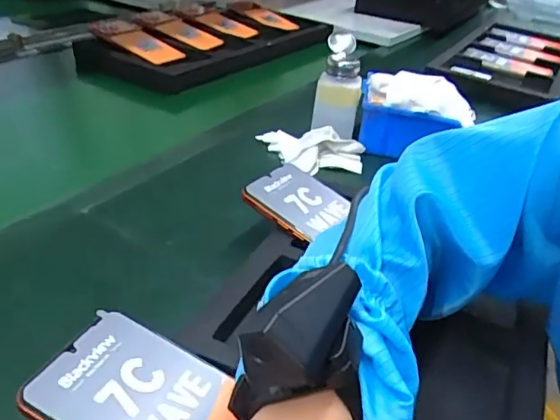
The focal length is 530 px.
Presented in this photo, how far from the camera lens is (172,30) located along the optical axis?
91.6cm

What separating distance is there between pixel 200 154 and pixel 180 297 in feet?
0.69

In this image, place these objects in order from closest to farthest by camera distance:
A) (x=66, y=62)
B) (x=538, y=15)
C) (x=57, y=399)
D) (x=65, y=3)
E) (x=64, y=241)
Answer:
(x=57, y=399), (x=64, y=241), (x=66, y=62), (x=65, y=3), (x=538, y=15)

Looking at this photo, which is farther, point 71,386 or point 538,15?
point 538,15

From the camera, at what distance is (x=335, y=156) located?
1.985 ft

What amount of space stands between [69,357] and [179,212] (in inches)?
8.45

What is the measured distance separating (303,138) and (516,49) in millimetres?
617

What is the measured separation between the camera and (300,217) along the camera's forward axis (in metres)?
0.44

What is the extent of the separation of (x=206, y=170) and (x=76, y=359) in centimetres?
29.5

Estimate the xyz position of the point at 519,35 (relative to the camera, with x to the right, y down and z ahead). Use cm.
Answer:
(48.9, -35.7, 105.6)

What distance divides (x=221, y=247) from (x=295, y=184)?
0.09 meters

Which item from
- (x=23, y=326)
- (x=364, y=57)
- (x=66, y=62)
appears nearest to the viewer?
(x=23, y=326)

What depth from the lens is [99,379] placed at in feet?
0.94

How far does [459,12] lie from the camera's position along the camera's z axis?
106.9 cm

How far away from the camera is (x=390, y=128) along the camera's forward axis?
0.60m

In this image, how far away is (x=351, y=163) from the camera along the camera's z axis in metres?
0.61

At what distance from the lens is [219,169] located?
0.56 meters

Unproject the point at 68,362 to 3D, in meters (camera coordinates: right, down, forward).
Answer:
(-0.113, 0.082, 0.290)

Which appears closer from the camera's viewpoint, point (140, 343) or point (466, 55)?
point (140, 343)

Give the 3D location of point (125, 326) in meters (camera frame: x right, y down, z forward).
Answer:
(-0.091, 0.069, 0.316)

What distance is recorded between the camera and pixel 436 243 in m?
0.34

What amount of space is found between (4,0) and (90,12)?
6.61 inches

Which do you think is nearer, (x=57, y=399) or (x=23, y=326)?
(x=57, y=399)
